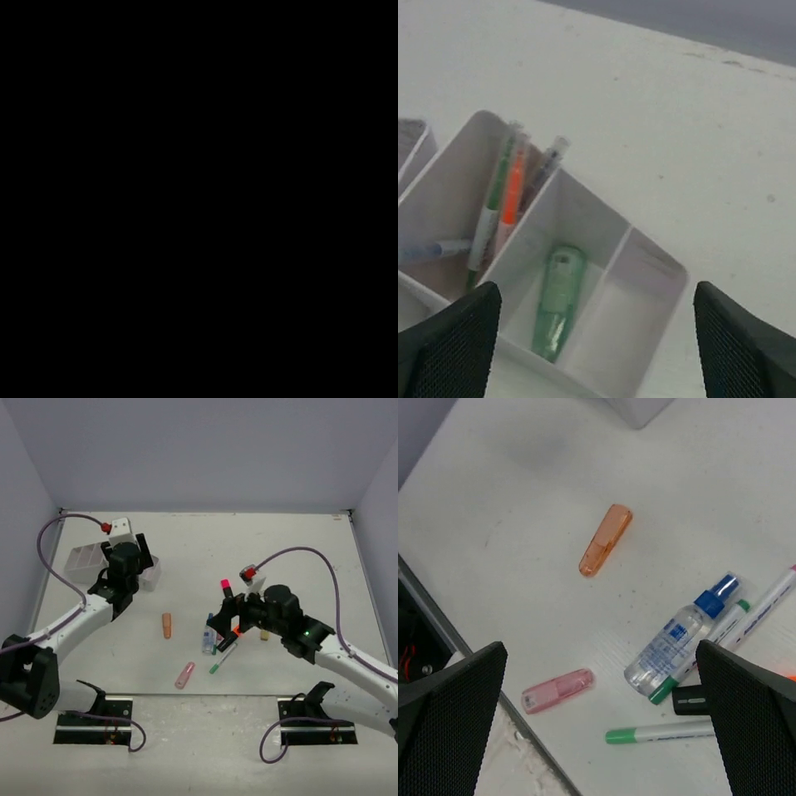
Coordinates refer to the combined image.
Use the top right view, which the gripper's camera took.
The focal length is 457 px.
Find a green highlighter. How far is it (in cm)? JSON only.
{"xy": [555, 303], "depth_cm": 32.0}
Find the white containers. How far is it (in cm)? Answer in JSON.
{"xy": [640, 264], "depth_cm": 29.3}
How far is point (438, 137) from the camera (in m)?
0.377
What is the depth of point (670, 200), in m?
0.381
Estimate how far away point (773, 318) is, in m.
0.352
